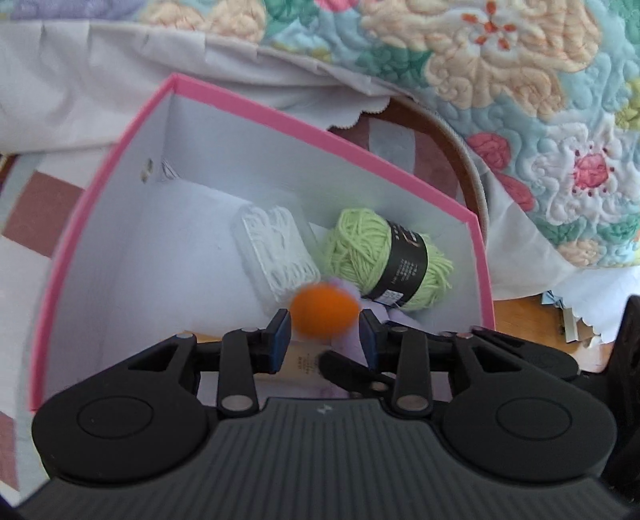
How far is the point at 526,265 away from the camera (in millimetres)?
303

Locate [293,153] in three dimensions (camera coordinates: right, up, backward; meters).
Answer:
(-0.022, 0.069, -0.213)

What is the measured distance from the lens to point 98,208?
4.57 inches

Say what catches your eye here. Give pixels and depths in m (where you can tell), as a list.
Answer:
- checked rug [36, 208]
- open pink box [320, 136]: 0.197 m
- orange egg-shaped sponge [324, 310]: 0.200 m
- floral quilt [500, 60]: 0.154 m
- green yarn ball [384, 260]: 0.232 m
- white packet [276, 244]: 0.237 m

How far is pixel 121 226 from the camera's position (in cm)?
16.4

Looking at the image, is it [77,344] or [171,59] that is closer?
[77,344]

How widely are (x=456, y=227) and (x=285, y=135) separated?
18.3cm

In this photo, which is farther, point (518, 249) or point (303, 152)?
point (518, 249)

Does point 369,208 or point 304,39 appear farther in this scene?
point 369,208

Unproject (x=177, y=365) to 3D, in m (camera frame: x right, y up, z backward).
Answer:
(-0.040, -0.033, -0.072)

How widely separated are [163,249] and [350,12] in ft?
0.762

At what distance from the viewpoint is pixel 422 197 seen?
0.802 feet

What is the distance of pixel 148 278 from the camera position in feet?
0.656

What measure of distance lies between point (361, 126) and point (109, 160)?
273 mm

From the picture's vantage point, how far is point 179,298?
0.208 m

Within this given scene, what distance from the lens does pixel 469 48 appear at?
0.159m

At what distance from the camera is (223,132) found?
0.645 ft

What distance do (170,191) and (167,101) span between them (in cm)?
9.3
